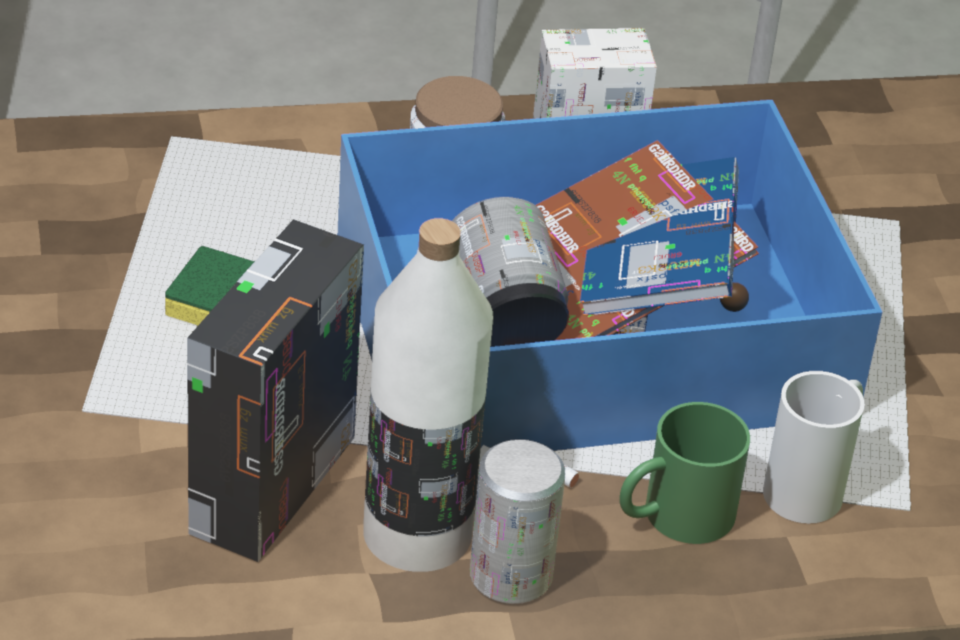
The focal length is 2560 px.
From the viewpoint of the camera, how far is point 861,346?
2137mm

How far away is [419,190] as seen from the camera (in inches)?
90.76

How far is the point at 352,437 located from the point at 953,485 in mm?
504

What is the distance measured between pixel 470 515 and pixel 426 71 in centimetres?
172.0

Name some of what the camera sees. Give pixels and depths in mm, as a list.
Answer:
- box (273, 388): 1919 mm
- ball (737, 298): 2267 mm

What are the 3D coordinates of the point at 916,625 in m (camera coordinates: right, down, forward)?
(0.344, 0.241, 2.016)

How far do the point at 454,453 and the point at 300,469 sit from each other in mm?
152

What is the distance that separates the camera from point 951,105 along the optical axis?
100.69 inches

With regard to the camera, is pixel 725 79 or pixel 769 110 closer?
pixel 769 110

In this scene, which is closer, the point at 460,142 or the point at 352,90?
the point at 460,142

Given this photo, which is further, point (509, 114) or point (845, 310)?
point (509, 114)

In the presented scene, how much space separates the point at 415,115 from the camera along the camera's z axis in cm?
232.7

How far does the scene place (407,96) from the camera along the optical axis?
11.844ft

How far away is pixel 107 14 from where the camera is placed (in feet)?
12.181

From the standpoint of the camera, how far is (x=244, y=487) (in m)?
1.970

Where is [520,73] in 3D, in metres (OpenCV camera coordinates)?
(0.058, -0.354, 3.671)

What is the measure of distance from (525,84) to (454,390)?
1794mm

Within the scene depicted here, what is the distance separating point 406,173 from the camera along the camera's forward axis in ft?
7.510
